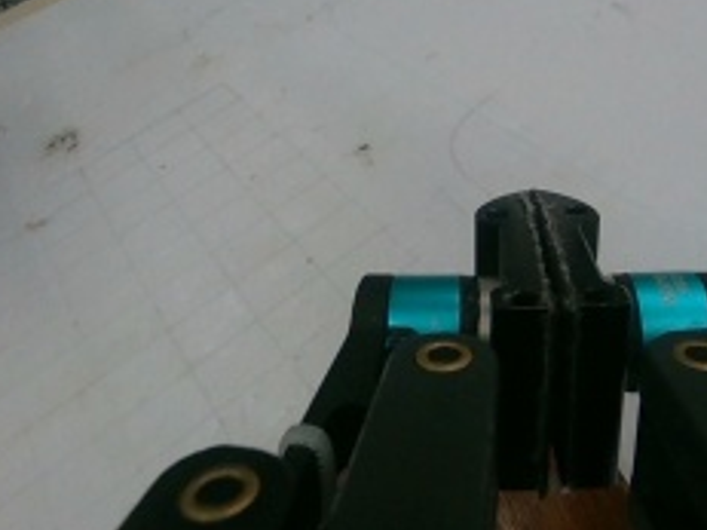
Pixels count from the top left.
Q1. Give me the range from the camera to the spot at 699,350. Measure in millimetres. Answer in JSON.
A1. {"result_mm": 62}

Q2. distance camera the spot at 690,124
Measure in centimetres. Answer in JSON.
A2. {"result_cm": 19.7}

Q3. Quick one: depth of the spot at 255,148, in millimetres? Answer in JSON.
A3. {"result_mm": 268}

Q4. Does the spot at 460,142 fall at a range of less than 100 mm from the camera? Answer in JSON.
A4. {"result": false}

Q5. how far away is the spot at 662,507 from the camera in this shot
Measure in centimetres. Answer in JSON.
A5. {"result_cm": 6.4}

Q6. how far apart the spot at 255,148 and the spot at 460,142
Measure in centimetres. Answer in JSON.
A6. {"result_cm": 8.5}

